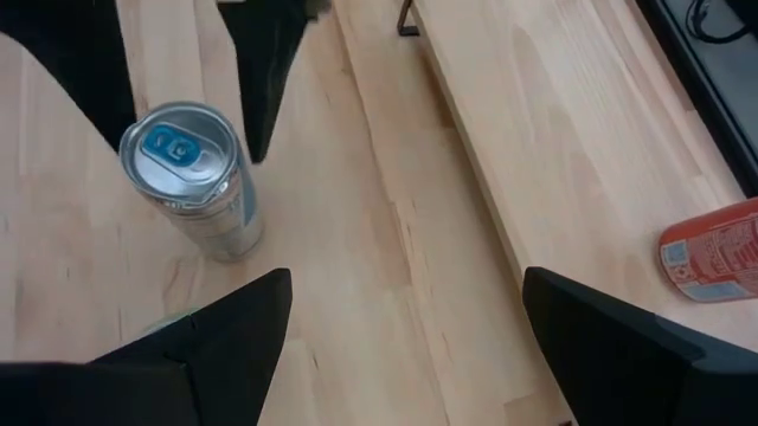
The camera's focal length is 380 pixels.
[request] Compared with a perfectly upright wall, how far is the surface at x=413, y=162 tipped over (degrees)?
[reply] 90 degrees
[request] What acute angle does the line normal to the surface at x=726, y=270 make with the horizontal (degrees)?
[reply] 1 degree
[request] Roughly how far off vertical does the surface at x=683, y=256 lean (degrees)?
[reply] 0 degrees
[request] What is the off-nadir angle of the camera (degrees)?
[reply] 23 degrees
